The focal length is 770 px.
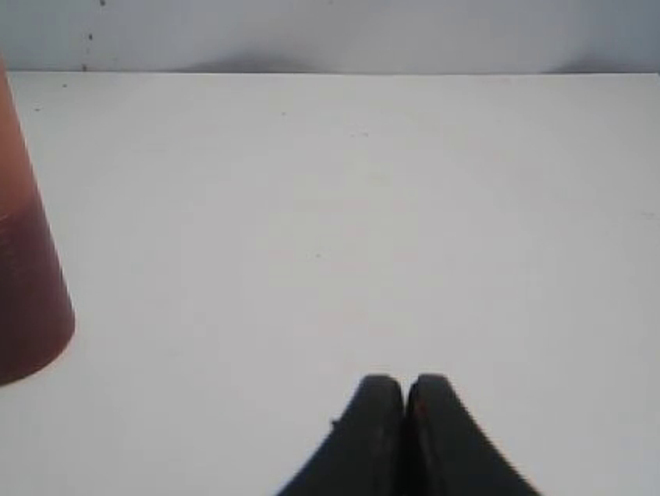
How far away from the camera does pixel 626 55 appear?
68.8 cm

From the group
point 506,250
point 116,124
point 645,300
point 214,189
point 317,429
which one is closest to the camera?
point 317,429

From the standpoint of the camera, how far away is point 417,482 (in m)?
0.10

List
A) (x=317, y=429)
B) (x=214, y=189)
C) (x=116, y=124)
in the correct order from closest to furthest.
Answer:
(x=317, y=429) < (x=214, y=189) < (x=116, y=124)

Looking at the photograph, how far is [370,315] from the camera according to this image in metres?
0.41

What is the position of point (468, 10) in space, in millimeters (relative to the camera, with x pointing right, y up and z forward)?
(123, 210, 676)

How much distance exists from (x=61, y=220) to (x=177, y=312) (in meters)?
0.13

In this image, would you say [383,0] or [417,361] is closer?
[417,361]

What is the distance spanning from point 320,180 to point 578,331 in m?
0.22

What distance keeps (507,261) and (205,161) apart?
0.24 meters

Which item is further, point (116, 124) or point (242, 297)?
point (116, 124)

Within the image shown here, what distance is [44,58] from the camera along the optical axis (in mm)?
720

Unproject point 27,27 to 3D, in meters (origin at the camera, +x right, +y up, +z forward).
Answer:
(-0.262, 0.193, 0.704)

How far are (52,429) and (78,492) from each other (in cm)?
4.1

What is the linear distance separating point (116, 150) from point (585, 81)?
1.346 feet

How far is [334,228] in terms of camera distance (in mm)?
491

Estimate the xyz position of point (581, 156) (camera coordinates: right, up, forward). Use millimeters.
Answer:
(188, 69, 565)

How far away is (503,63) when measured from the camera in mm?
701

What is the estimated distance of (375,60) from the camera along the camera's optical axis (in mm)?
709

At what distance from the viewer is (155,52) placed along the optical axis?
0.71 m

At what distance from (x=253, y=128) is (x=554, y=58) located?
288mm

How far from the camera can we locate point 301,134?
60.9 cm

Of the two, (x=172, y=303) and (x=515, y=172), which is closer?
(x=172, y=303)
